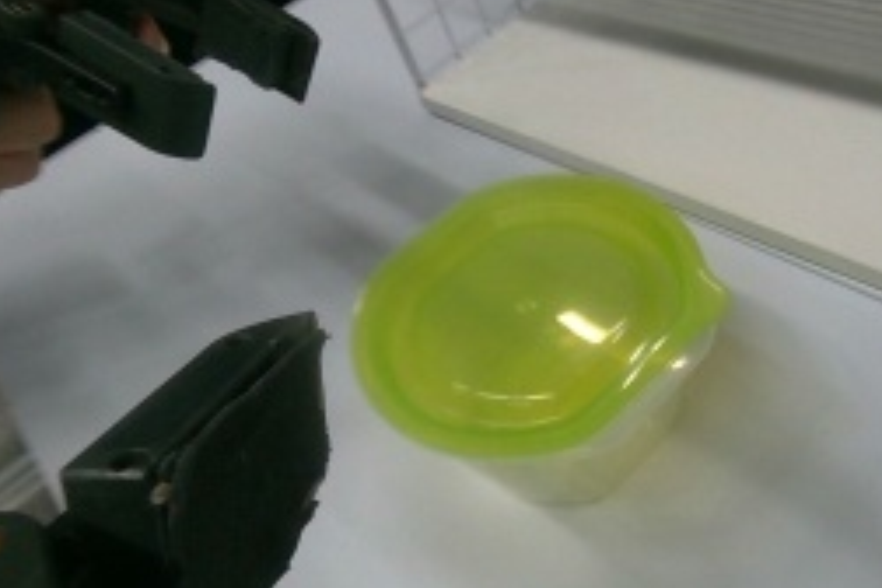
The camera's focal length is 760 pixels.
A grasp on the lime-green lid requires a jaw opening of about 3.9 inches.
